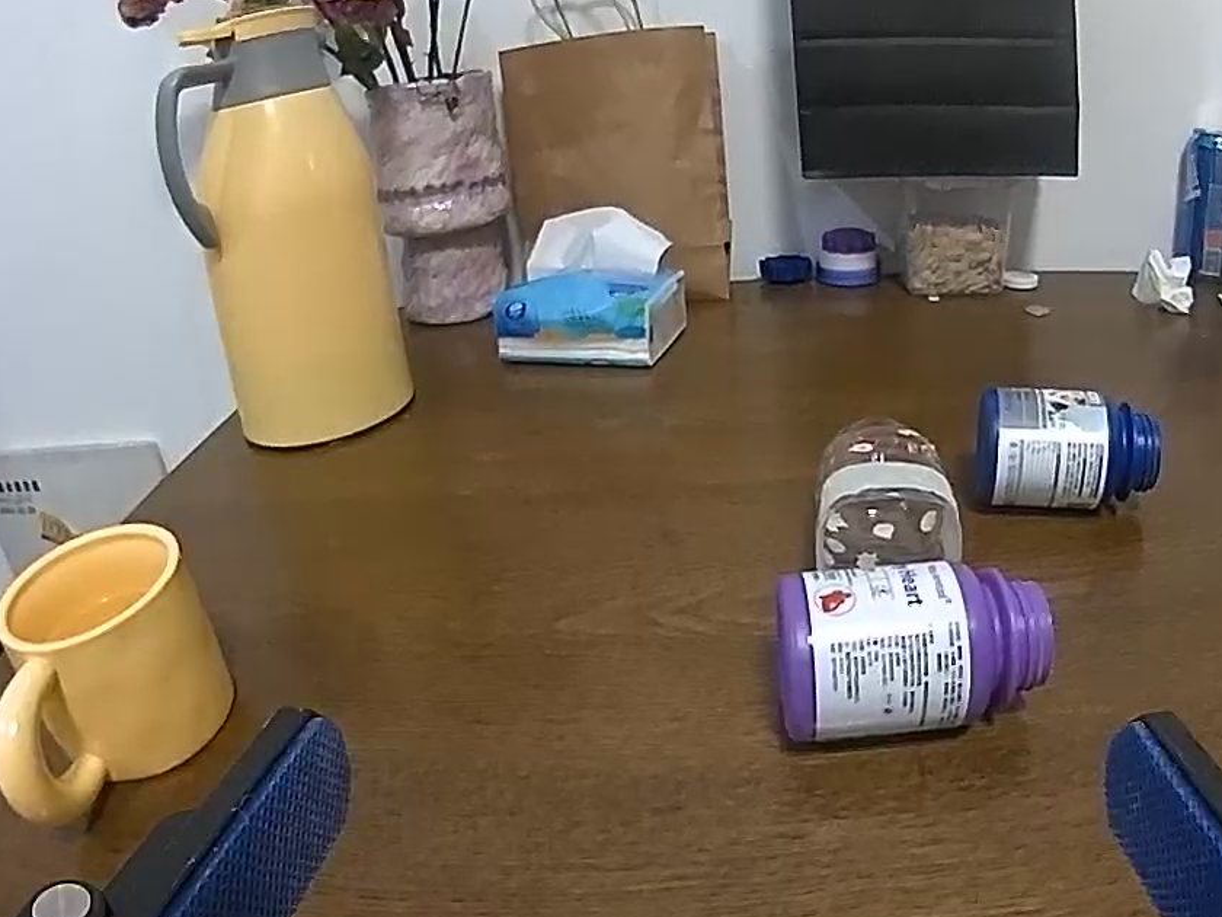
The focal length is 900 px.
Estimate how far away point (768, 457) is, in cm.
54.9
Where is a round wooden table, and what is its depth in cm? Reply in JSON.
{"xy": [584, 840], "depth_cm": 29.1}
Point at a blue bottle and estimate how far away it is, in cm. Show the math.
Pixel: (1065, 446)
Opposite edges: (1066, 512), (1072, 388)
Apparent span = √((1072 − 1066)² + (512 − 388)²) = 124 px
True span ≈ 6.5 cm
Depth = focal length × true span / apparent span = 900 × 6.5 / 124 = 47.2 cm
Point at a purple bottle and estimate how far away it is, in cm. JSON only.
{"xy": [911, 651], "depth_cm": 29.9}
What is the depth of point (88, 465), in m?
1.018
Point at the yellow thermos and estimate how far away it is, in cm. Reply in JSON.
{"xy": [293, 256], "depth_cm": 54.5}
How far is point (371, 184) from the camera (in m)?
0.599
